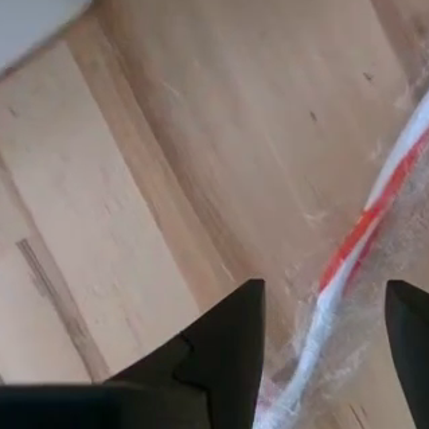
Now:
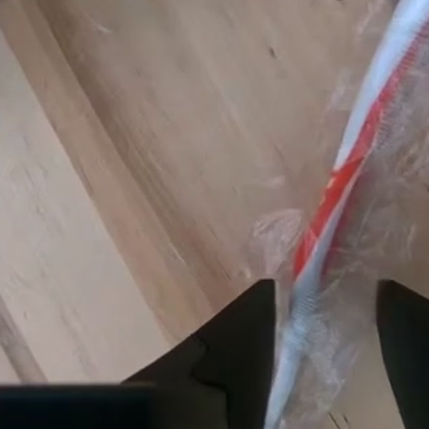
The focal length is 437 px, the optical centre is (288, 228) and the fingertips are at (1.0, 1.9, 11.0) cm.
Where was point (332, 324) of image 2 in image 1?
[350, 329]
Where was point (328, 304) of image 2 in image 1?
[348, 315]
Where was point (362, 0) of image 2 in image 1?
[392, 83]
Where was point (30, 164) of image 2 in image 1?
[108, 199]
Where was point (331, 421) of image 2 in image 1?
[350, 411]
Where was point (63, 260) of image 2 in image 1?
[132, 277]
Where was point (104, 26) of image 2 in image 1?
[175, 89]
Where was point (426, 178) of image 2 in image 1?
out of view
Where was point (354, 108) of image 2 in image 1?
[384, 165]
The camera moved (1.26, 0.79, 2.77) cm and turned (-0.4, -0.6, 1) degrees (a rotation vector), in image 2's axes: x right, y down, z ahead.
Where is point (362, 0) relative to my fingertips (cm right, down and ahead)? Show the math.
Match in image 1: (392, 83)
Lens distortion: small
Without the rotation = (392, 83) rotated by (0.4, 0.6, -1) degrees = (395, 77)
Shift in y = 77 - 0 = 77 px
Pixels from centre = 77 - 228 = -151 px
Depth = (focal length × move down - pixels from centre × move ahead) / shift = (437 × 0.79 - (-151) × 2.77) / 77 = (345.23 - (-418.27)) / 77 = 763.5 / 77 = 9.9 cm
Right of the camera = (x - centre x) × depth / focal length = (362 - 288) × 9.9 / 437 = 1.7 cm
Down from the camera = (y - centre y) × depth / focal length = (0 - 228) × 9.9 / 437 = -5.2 cm
Offset = (right, down, depth) - fingertips = (1.7, -5.2, 9.9) - (1.0, 1.9, 11.0) = (0.7, -7.1, -1.1) cm
Is that point where the fingertips would close? no
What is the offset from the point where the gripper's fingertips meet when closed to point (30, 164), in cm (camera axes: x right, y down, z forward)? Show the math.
Match in image 1: (108, 199)
Lens distortion: small
Without the rotation = (108, 199) rotated by (0.4, 0.6, -1) degrees = (113, 199)
Shift in x = 113 - 30 = 83 px
Pixels from centre = 113 - 288 = -175 px
Depth = (focal length × move right - pixels from centre × move ahead) / shift = (437 × 1.26 - (-175) × 2.77) / 83 = (550.62 - (-484.75)) / 83 = 1035.37 / 83 = 12.5 cm
Right of the camera = (x - centre x) × depth / focal length = (30 - 288) × 12.5 / 437 = -7.4 cm
Down from the camera = (y - centre y) × depth / focal length = (164 - 228) × 12.5 / 437 = -1.8 cm
Offset = (right, down, depth) - fingertips = (-7.4, -1.8, 12.5) - (1.0, 1.9, 11.0) = (-8.4, -3.7, 1.5) cm
Is that point where the fingertips would close? no
